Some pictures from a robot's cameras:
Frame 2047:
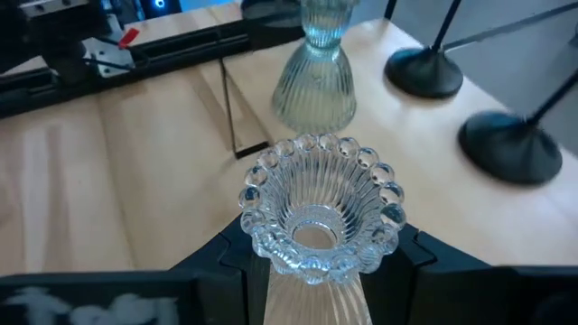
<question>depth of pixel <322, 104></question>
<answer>8.6 inches.</answer>
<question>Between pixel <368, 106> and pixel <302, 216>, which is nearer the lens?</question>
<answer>Pixel <302, 216>.</answer>
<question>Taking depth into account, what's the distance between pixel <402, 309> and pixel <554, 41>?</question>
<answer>117.8 inches.</answer>
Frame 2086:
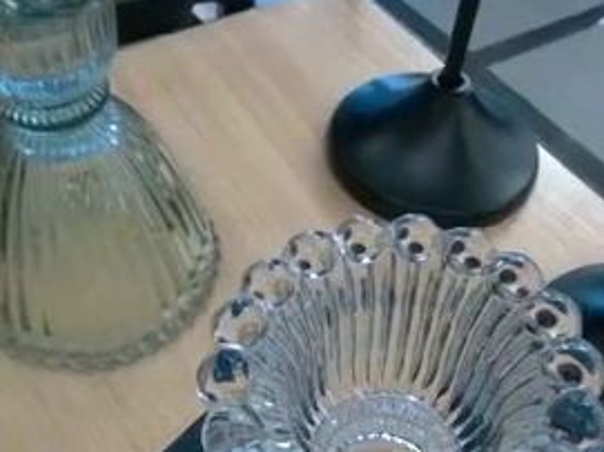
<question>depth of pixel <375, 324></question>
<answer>3.6 inches.</answer>
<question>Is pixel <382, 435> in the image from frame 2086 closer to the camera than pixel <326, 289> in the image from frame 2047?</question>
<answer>Yes.</answer>
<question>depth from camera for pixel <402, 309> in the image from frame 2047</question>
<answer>2.7 inches.</answer>
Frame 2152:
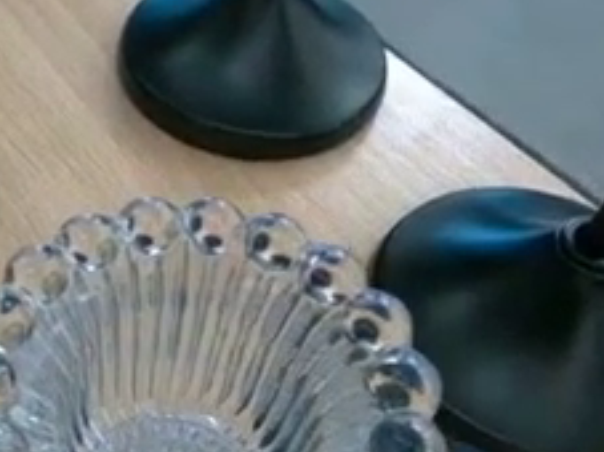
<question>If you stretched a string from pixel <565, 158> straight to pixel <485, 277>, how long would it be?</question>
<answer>64.8 inches.</answer>
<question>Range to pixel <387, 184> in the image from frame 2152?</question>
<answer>8.5 inches.</answer>
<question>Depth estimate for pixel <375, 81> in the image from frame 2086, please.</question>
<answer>9.7 inches.</answer>
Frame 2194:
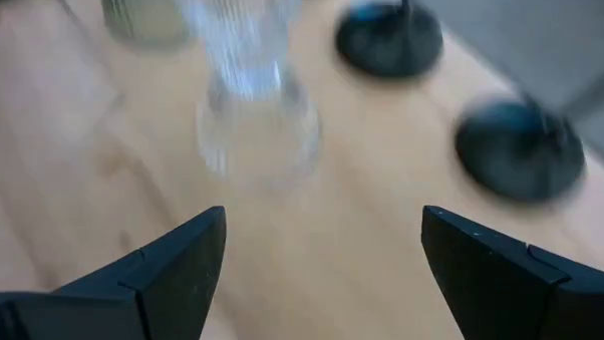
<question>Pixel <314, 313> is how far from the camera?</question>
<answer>5.8 inches.</answer>
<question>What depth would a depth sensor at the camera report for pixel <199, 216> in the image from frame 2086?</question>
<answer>7.7 inches.</answer>
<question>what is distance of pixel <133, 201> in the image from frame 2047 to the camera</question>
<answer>13.7 inches.</answer>
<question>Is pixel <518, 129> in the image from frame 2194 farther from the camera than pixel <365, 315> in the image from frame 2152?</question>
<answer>Yes.</answer>
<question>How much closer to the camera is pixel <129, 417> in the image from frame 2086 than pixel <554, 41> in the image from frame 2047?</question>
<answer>77.9 inches.</answer>
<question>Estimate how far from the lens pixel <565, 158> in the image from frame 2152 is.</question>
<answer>69.4 inches.</answer>
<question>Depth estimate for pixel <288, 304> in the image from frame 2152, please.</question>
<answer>3.5 inches.</answer>
